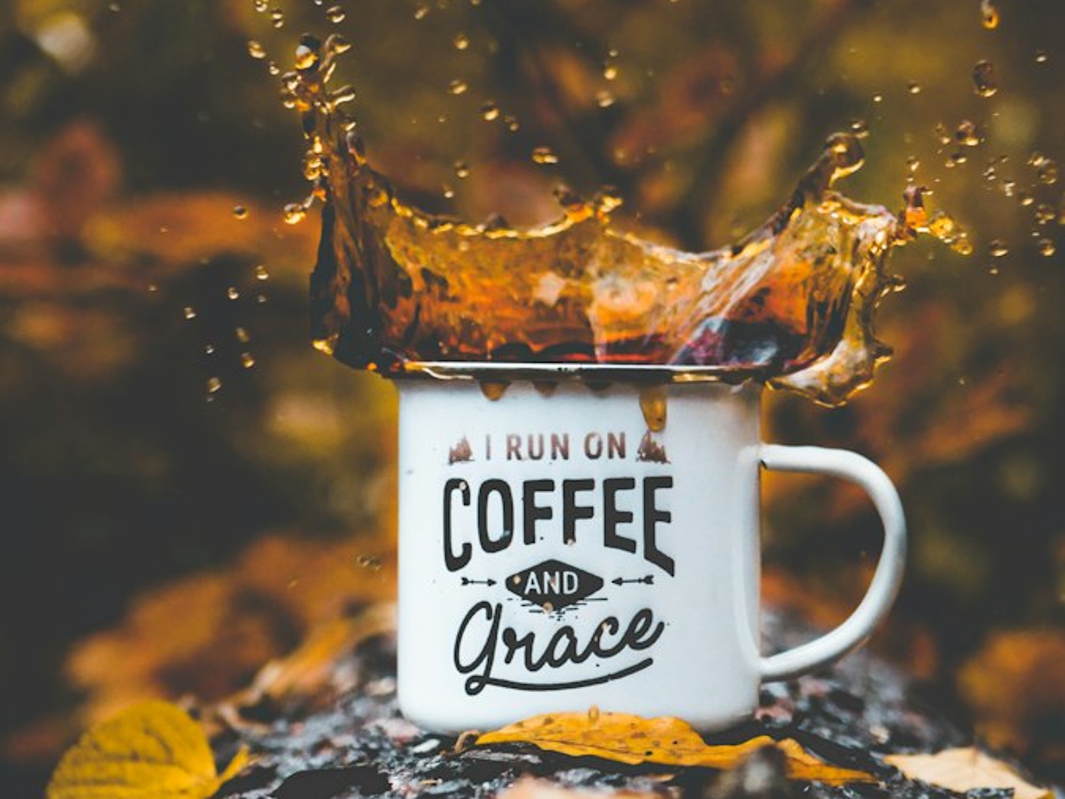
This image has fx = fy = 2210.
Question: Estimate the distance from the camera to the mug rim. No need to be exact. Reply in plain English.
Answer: The depth is 49 cm.

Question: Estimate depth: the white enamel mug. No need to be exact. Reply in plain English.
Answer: It's about 49 cm away.

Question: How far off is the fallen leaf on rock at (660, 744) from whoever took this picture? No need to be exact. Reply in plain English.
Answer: I'd say 47 cm.

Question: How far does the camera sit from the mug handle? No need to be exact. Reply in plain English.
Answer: I'd estimate 52 cm.

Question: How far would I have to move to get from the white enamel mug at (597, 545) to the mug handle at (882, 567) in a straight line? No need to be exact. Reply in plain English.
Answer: ~7 cm

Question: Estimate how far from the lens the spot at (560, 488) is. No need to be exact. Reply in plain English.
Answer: The spot at (560, 488) sits about 49 cm away.

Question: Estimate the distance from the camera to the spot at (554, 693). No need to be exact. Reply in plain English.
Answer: Depth: 49 cm.

